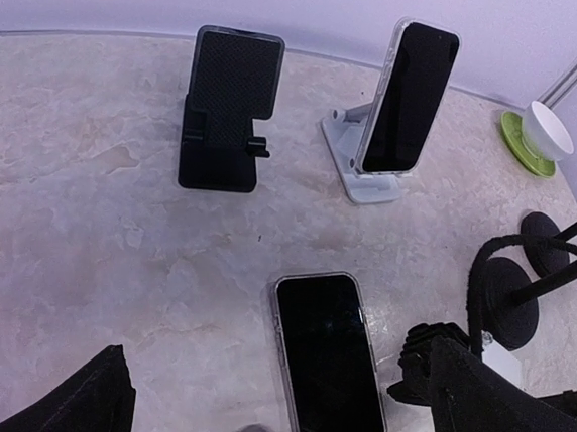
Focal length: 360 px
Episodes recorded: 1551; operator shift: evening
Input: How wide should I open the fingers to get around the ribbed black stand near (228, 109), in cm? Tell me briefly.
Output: I'd put it at 6.9 cm.
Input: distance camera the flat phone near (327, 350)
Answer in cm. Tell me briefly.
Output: Roughly 25.4 cm.
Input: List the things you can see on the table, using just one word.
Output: Phones
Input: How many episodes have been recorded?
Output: 1551 episodes have been recorded.
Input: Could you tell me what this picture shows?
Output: A marbled tabletop holds a phone lying flat, another phone propped on a white stand, an empty black stand and a white cup on a green saucer, with dark gripper parts at the edges.
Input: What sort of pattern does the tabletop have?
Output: Mottled, marble-like veining
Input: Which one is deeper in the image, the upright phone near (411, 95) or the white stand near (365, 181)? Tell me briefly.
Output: The white stand, I'd say.
